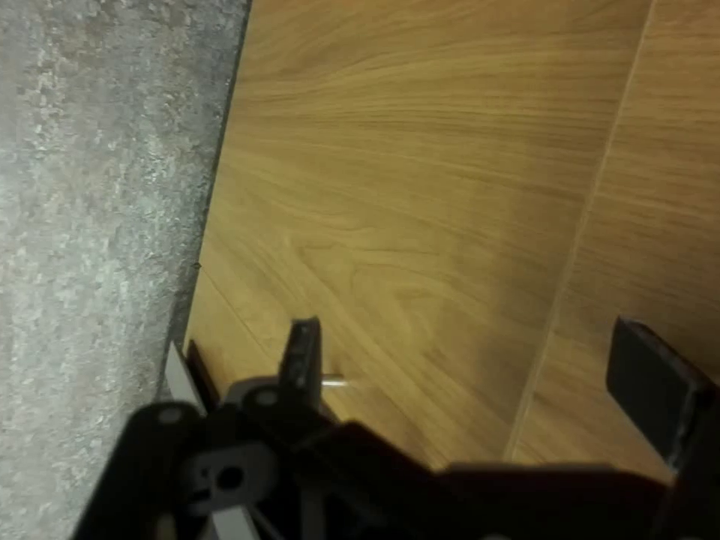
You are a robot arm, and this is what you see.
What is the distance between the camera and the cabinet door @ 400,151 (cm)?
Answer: The distance between the lens and the cabinet door @ 400,151 is 32.0 cm.
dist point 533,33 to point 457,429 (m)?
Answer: The real-world distance between point 533,33 and point 457,429 is approximately 0.177 m.
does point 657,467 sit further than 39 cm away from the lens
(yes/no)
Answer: no
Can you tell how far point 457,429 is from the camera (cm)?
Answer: Measured from the camera, point 457,429 is 24.2 cm away.
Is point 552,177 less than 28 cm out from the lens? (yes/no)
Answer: yes
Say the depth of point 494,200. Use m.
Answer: Point 494,200 lies at roughly 0.244 m from the camera.
